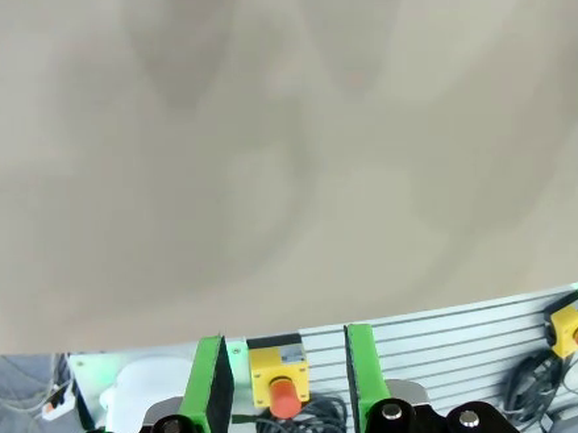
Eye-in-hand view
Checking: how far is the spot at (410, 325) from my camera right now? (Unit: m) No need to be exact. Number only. 0.66
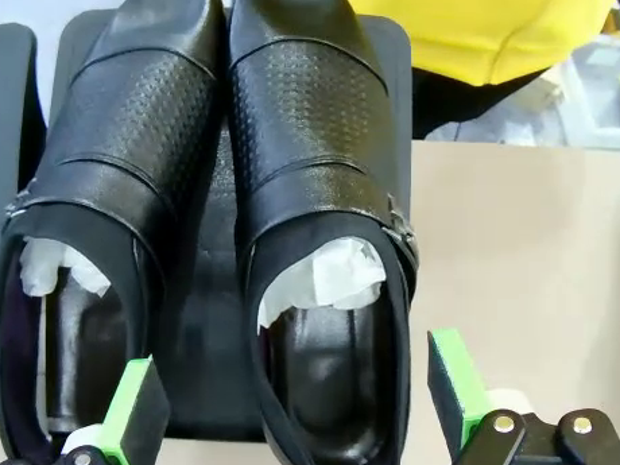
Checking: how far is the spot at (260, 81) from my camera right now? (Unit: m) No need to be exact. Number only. 0.21
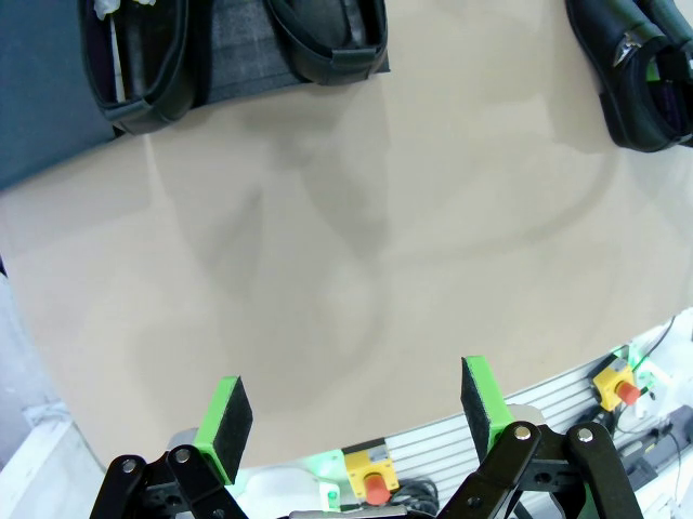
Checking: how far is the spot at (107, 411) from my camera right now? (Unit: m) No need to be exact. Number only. 0.39
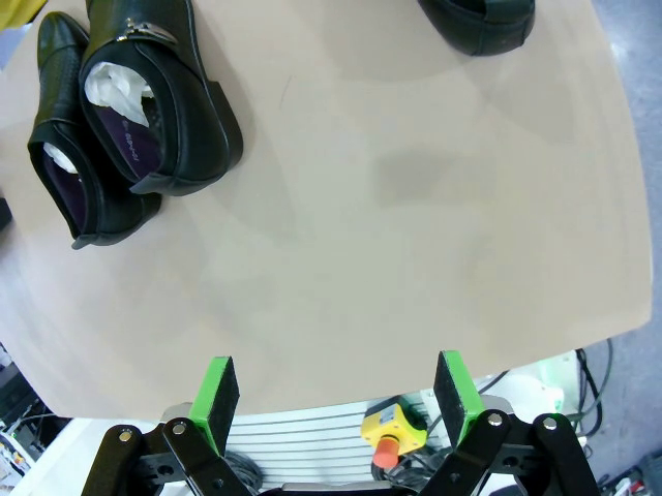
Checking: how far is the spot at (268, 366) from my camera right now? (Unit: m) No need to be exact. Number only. 0.40
